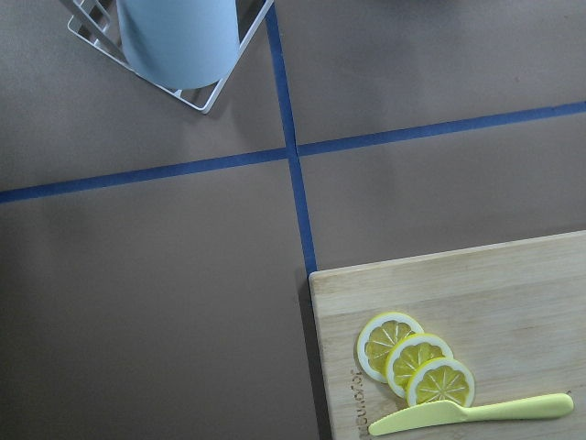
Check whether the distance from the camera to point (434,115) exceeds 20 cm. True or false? True
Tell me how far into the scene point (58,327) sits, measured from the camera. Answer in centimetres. 36.2 cm
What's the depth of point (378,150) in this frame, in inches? 14.7 in
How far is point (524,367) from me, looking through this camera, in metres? 0.363 m
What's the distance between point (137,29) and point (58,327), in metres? 0.258 m
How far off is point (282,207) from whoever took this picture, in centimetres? 36.9 cm
